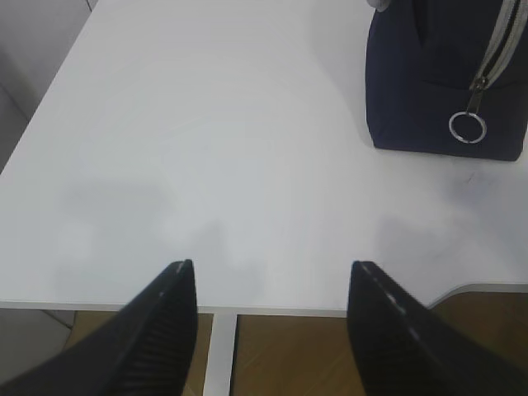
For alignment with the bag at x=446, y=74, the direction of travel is right.
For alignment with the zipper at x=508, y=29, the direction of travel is right.
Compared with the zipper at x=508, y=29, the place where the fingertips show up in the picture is lower.
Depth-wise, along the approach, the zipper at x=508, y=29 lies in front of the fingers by 21 centimeters.
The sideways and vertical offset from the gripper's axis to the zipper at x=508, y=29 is 17 centimeters right and 7 centimeters up.
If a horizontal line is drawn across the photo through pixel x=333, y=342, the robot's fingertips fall above it.
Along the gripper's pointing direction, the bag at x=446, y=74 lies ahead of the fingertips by 24 centimeters.
